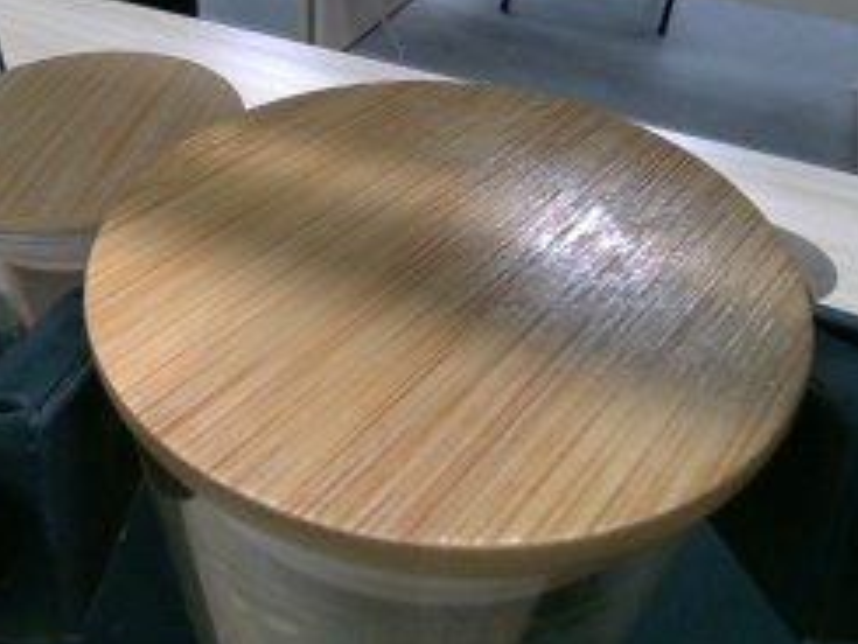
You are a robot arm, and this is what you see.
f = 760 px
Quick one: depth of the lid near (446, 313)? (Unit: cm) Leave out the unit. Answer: 6
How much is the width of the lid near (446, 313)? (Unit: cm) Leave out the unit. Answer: 5
